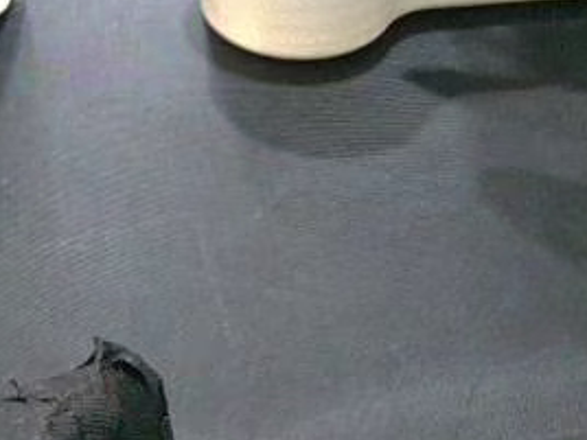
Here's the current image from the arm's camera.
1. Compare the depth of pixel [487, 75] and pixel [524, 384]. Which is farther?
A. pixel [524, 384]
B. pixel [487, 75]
B
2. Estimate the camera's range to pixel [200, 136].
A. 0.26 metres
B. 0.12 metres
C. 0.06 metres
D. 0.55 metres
A
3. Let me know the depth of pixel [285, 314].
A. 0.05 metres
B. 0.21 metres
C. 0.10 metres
B
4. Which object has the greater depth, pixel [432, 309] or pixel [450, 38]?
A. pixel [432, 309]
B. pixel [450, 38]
B
